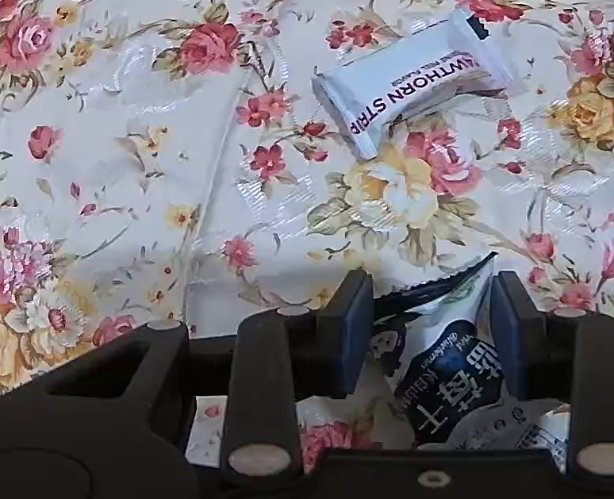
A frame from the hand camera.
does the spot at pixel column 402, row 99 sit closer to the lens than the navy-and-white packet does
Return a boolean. False
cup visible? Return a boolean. False
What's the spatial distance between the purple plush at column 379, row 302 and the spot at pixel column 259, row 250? There isn't a purple plush in this view.
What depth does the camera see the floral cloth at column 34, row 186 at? Roughly 202 mm.
